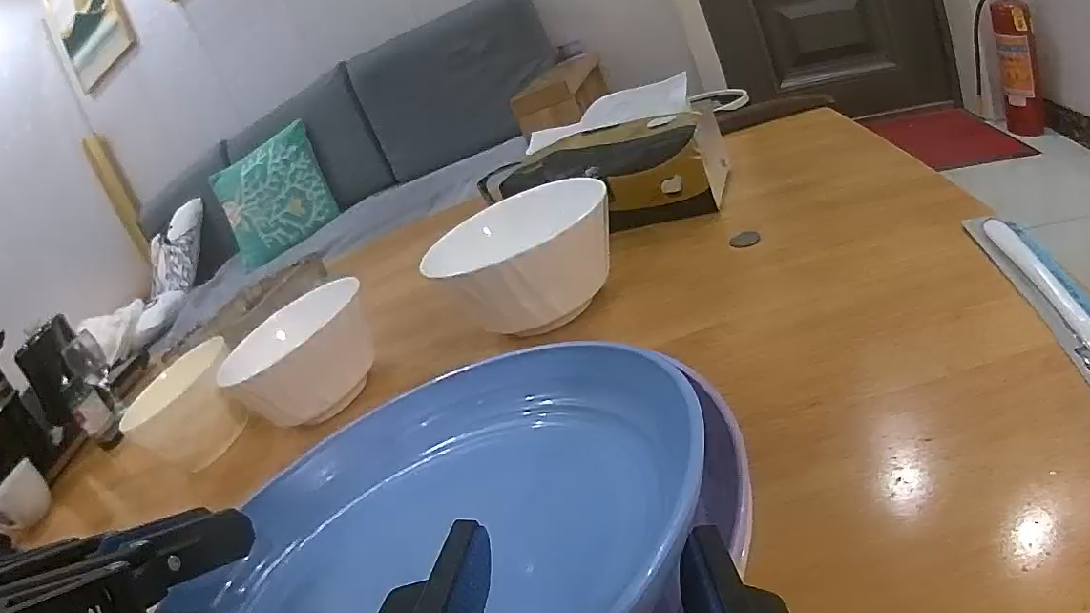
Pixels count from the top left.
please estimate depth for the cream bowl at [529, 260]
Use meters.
Somewhere near 0.29 meters.
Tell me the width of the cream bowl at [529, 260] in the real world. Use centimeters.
Around 9 centimeters, I'd say.
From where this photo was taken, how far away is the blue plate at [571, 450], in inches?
It's about 8 inches away.
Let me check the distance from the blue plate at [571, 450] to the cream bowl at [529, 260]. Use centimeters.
That's roughly 13 centimeters.
